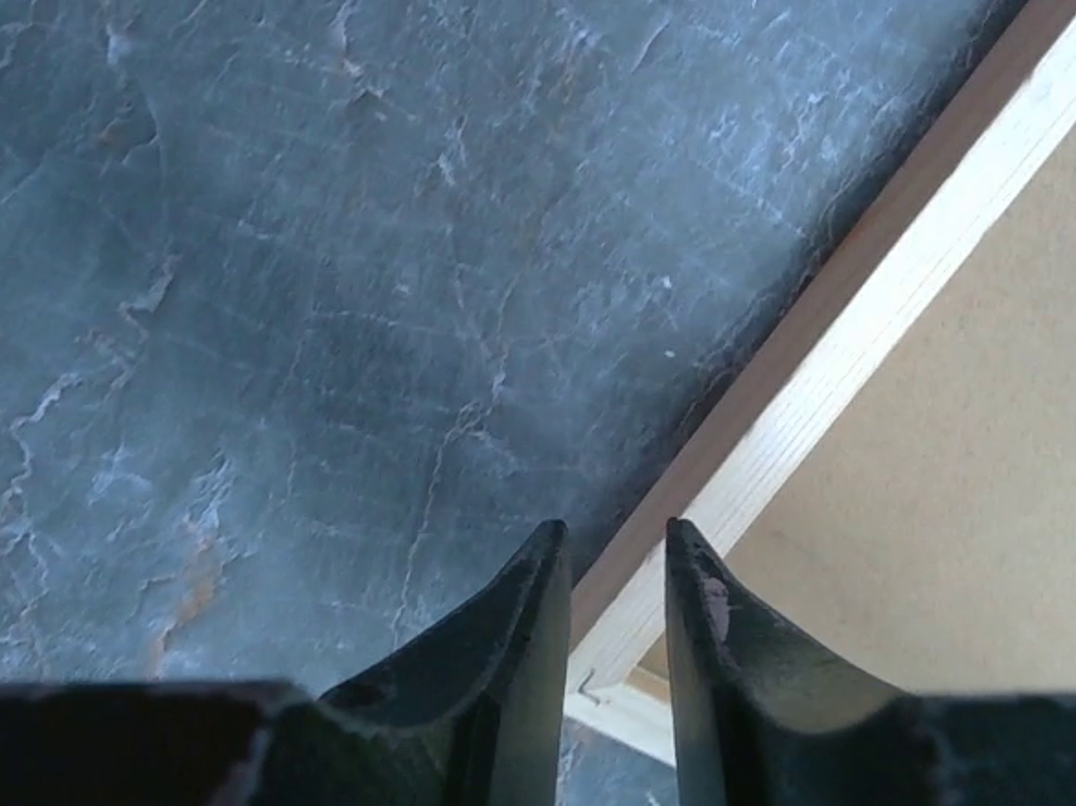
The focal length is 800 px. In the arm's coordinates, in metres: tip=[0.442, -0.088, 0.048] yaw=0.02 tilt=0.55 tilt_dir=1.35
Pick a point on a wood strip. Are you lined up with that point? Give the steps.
Wood strip: at (1064, 46)
Going straight down, the gripper lands at: (593, 464)
Offset right in the image ≈ 0.088 m
Offset up in the image ≈ 0.086 m
Image right, in the arm's axes = (cos(yaw), sin(yaw)) = (cos(0.02), sin(0.02)) = (1.000, 0.020)
Image up, in the arm's axes = (-sin(yaw), cos(yaw)) = (-0.020, 1.000)
Move = offset right × image right + offset up × image up = 0.088 × (1.000, 0.020) + 0.086 × (-0.020, 1.000) = (0.086, 0.088) m
Target = tip + move = (0.442, -0.088) + (0.086, 0.088) = (0.528, 0.000) m
Length of the move = √(0.086² + 0.088²) = 0.123 m
Lined up (within 0.02 m)? 0.123 ≥ 0.02, so no
